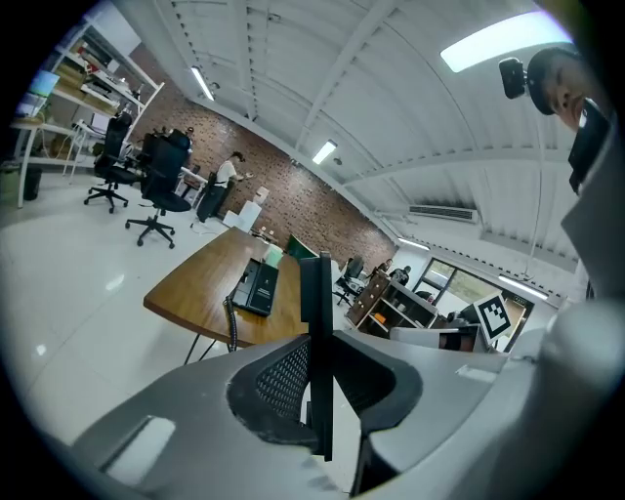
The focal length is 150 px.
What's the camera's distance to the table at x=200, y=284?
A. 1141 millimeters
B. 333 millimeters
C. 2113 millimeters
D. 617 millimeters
B. 333 millimeters
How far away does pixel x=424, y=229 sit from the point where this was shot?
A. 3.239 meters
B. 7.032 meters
A. 3.239 meters
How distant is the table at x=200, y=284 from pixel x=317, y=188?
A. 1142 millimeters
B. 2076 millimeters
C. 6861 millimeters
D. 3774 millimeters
D. 3774 millimeters
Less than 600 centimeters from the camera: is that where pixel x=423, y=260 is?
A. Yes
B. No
A. Yes
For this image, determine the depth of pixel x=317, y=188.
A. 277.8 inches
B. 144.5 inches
B. 144.5 inches
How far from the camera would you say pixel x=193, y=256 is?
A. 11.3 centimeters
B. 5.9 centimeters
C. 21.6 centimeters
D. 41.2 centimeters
D. 41.2 centimeters
